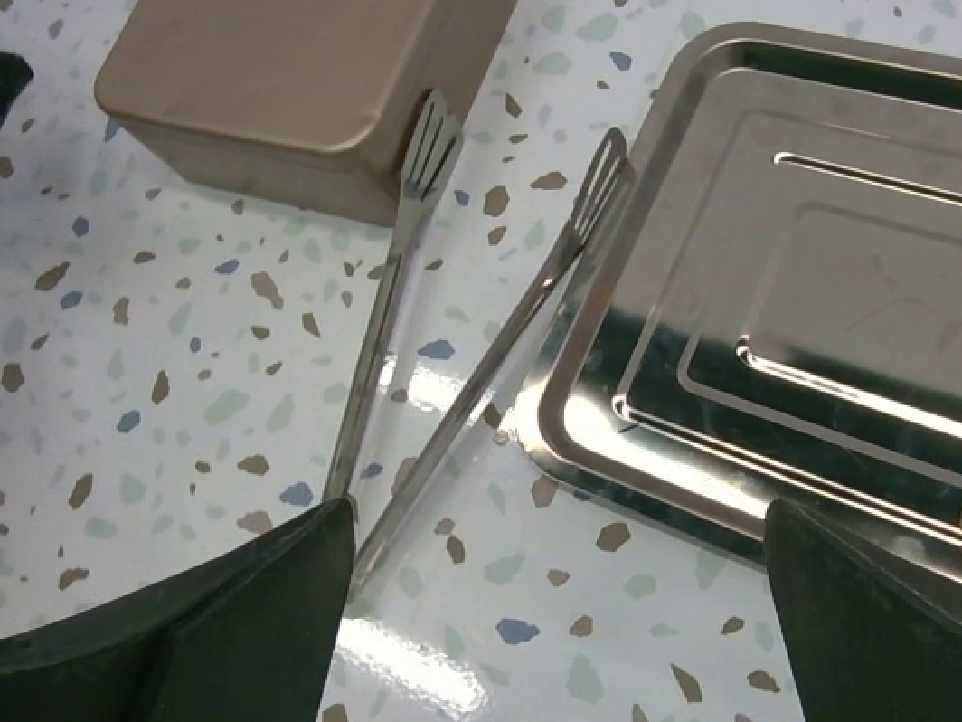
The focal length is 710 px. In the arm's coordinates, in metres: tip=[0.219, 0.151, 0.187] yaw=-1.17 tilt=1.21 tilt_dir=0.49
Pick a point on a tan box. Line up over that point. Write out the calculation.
Tan box: at (279, 95)
Going straight down, the gripper lands at: (652, 596)
Gap right in the picture ≈ -0.166 m
Gap up in the picture ≈ 0.237 m
Picture right, in the arm's axes = (cos(yaw), sin(yaw)) = (cos(-1.17), sin(-1.17)) = (0.390, -0.921)
Picture up, in the arm's axes = (-sin(yaw), cos(yaw)) = (0.921, 0.390)
Move = gap right × picture right + gap up × picture up = -0.166 × (0.390, -0.921) + 0.237 × (0.921, 0.390) = (0.154, 0.245) m
Target = tip + move = (0.219, 0.151) + (0.154, 0.245) = (0.373, 0.396) m
Length of the move = √(0.154² + 0.245²) = 0.289 m
Lined up to begin with (within 0.02 m)? 0.289 ≥ 0.02, so no
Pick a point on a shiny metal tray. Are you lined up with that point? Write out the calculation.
Shiny metal tray: at (848, 304)
Going straight down, the gripper lands at: (652, 596)
Gap right in the picture ≈ 0.096 m
Gap up in the picture ≈ 0.129 m
Picture right, in the arm's axes = (cos(yaw), sin(yaw)) = (cos(-1.17), sin(-1.17)) = (0.390, -0.921)
Picture up, in the arm's axes = (-sin(yaw), cos(yaw)) = (0.921, 0.390)
Move = gap right × picture right + gap up × picture up = 0.096 × (0.390, -0.921) + 0.129 × (0.921, 0.390) = (0.156, -0.038) m
Target = tip + move = (0.219, 0.151) + (0.156, -0.038) = (0.375, 0.113) m
Length of the move = √(0.156² + (-0.038)²) = 0.161 m
Lined up (within 0.02 m)? 0.161 ≥ 0.02, so no
